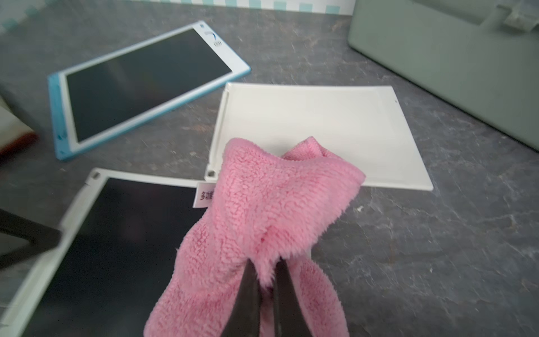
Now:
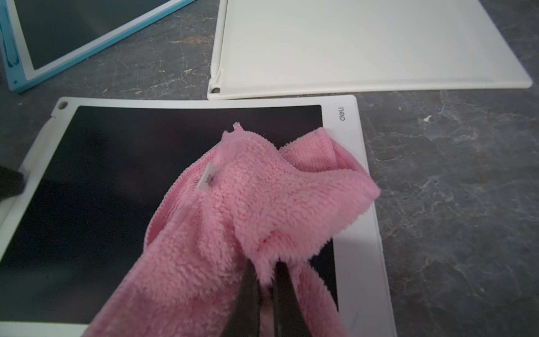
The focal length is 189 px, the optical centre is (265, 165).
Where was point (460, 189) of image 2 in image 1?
[376, 267]
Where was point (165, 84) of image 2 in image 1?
[174, 164]
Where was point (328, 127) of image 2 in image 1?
hidden
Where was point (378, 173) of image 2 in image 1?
[321, 250]
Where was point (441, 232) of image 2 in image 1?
[358, 300]
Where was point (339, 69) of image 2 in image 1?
hidden
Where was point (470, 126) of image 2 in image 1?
[389, 218]
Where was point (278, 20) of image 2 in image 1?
[263, 118]
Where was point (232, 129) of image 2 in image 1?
hidden
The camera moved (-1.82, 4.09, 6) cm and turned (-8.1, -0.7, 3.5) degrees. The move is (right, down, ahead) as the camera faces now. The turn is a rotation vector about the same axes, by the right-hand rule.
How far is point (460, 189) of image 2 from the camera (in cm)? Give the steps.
Same point in image 1: (376, 267)
Lens distortion: small, but non-square pixels can throw off triangulation
Depth ~ 12.2 cm
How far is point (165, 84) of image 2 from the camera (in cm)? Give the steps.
Same point in image 1: (174, 164)
Lens distortion: small, but non-square pixels can throw off triangulation
Depth ~ 17.3 cm
